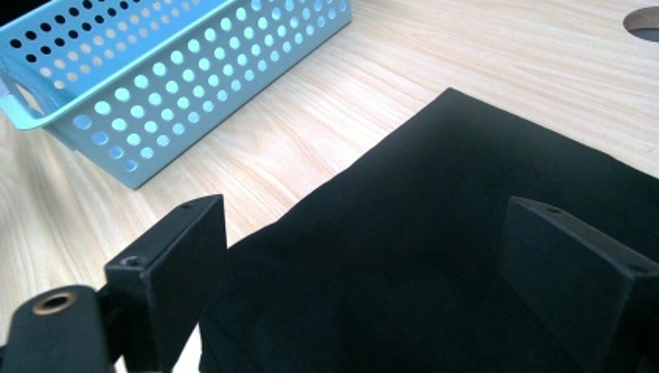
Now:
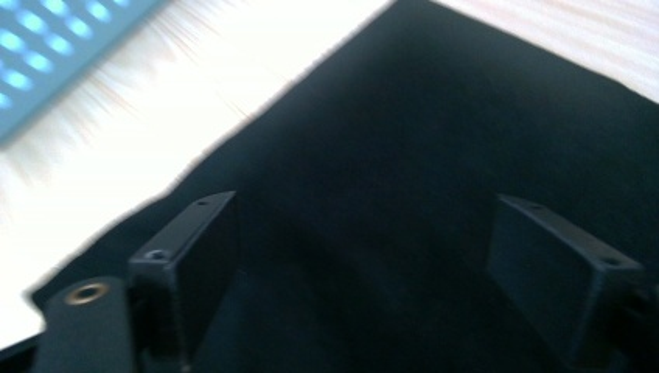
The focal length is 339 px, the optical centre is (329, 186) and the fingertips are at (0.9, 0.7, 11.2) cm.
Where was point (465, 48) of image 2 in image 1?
[495, 128]
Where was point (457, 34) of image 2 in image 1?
[489, 118]
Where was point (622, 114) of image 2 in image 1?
[613, 176]
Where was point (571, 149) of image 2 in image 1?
[577, 200]
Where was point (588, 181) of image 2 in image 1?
[591, 221]
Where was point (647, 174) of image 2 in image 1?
[635, 217]
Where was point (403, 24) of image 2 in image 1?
[449, 109]
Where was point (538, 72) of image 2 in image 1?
[549, 146]
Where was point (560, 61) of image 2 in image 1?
[565, 139]
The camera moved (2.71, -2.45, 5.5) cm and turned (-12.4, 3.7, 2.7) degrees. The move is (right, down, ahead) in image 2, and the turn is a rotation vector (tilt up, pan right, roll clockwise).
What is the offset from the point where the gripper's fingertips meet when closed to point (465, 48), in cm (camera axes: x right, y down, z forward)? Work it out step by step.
Same point in image 1: (495, 128)
Lens distortion: small
Without the rotation = (495, 128) rotated by (12.4, -3.7, -2.7) degrees = (474, 44)
Parallax in x = 474 − 465 = 9 px, too small to triangulate
Depth by eye ≈ 16.0 cm
Right of the camera = (x − centre x) × depth / focal length = (465 − 329) × 16.0 / 339 = 6.4 cm
Down from the camera = (y − centre y) × depth / focal length = (48 − 186) × 16.0 / 339 = -6.5 cm
From the fingertips = (right, down, depth) − fingertips = (6.4, -6.5, 16.0) − (0.9, 0.7, 11.2) = (5.5, -7.2, 4.8) cm
Between the fingers? no
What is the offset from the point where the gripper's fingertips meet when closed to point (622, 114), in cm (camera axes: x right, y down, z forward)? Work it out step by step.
Same point in image 1: (613, 176)
Lens distortion: small
Without the rotation = (613, 176) rotated by (12.4, -3.7, -2.7) degrees = (584, 90)
Parallax in x = 584 − 622 = -38 px
Pixels from centre = 584 − 329 = 255 px
Depth = (focal length × move right − pixels from centre × move ahead) / parallax = (339 × 2.71 − 255 × 5.5) / (-38) = (918.69 − 1402.5) / (-38) = -483.81 / (-38) = 12.7 cm
Right of the camera = (x − centre x) × depth / focal length = (622 − 329) × 12.7 / 339 = 11.0 cm
Down from the camera = (y − centre y) × depth / focal length = (114 − 186) × 12.7 / 339 = -2.7 cm
From the fingertips = (right, down, depth) − fingertips = (11.0, -2.7, 12.7) − (0.9, 0.7, 11.2) = (10.1, -3.4, 1.5) cm
Between the fingers? no
